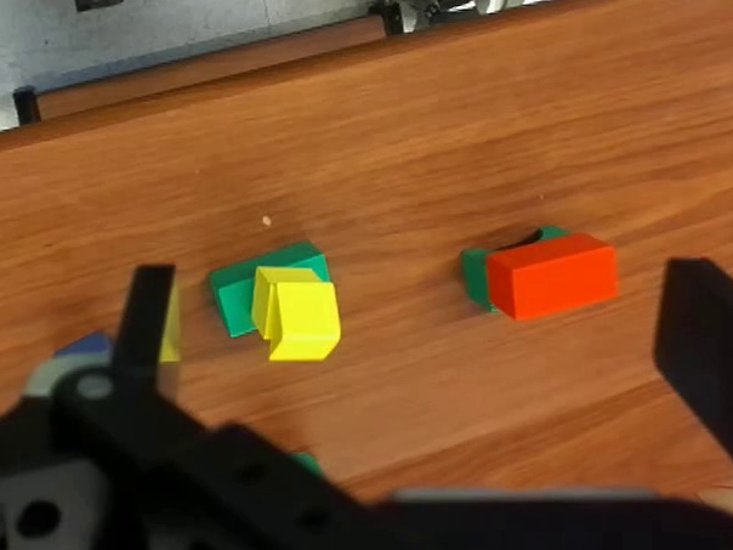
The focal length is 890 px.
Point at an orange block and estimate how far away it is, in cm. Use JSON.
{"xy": [550, 275], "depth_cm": 49.0}
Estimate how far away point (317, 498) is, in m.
0.086
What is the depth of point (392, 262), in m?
0.536
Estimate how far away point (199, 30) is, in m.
1.262
